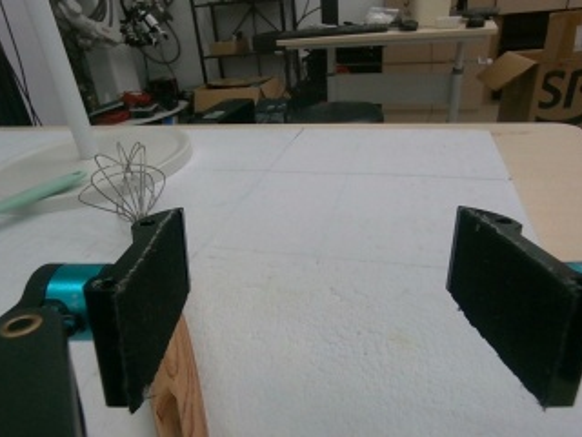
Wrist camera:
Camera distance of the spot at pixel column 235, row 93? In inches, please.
103.1 inches
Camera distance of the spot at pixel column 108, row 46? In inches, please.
107.0 inches
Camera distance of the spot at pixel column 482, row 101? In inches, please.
89.7 inches
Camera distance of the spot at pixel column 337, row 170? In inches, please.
13.6 inches
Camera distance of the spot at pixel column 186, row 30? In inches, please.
127.6 inches
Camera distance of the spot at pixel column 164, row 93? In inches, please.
126.6 inches
